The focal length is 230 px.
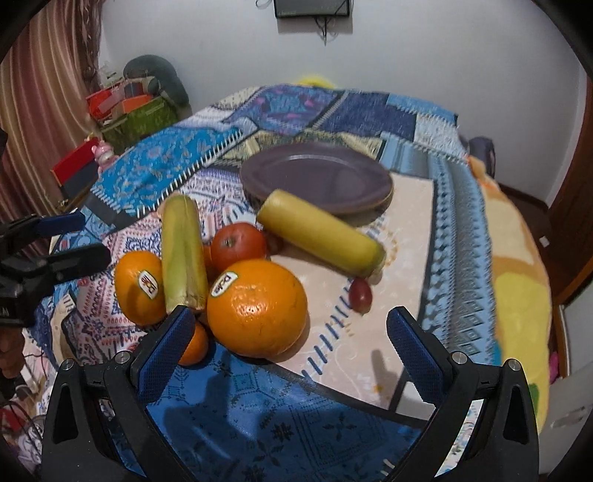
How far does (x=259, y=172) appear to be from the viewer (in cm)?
28.7

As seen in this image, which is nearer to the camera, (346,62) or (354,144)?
(354,144)

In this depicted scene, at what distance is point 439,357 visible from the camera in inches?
2.56

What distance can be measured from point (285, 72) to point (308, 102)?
34.34 inches

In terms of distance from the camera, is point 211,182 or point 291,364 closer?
point 291,364

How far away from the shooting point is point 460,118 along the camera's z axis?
0.939m

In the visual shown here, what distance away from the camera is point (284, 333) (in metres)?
0.127

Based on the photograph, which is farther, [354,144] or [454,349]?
[354,144]

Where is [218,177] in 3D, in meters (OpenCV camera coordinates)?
(-0.100, -0.096, 0.305)

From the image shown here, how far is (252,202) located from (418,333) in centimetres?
23.1

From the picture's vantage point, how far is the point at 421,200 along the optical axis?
9.95 inches

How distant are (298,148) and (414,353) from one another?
0.325 meters

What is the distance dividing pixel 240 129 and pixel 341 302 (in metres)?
0.364

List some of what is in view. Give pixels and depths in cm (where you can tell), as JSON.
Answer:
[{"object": "big stickered orange", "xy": [255, 308], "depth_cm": 12.5}, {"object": "empty purple plate", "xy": [314, 177], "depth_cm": 29.4}, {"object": "red grape", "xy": [360, 292], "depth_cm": 17.1}, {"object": "small tangerine", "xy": [192, 345]}, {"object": "red tomato", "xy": [237, 244], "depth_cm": 17.3}]

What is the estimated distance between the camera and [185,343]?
97 mm

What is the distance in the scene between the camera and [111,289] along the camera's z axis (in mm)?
184

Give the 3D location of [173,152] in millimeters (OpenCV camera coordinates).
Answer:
(-205, -164, 343)

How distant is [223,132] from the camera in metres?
0.413
